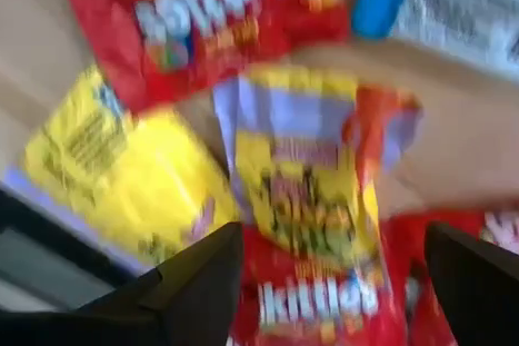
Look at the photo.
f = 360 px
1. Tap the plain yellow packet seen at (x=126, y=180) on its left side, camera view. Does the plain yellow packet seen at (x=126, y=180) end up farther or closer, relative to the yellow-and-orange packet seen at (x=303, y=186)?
closer
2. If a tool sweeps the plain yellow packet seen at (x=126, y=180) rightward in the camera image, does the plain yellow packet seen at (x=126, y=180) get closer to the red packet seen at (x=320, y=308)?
yes
